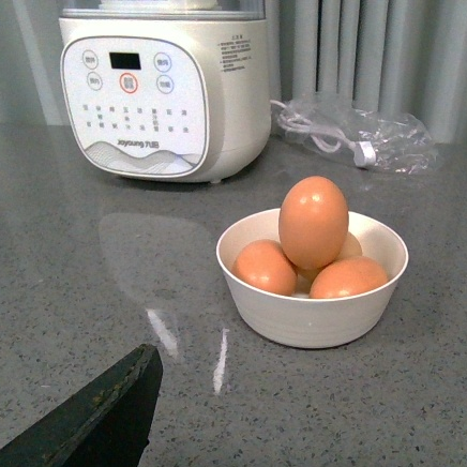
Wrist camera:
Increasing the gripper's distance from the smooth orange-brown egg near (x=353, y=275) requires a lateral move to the left.
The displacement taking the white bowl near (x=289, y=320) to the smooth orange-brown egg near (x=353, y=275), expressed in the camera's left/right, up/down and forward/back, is 0.037m right, 0.024m up and 0.014m forward.
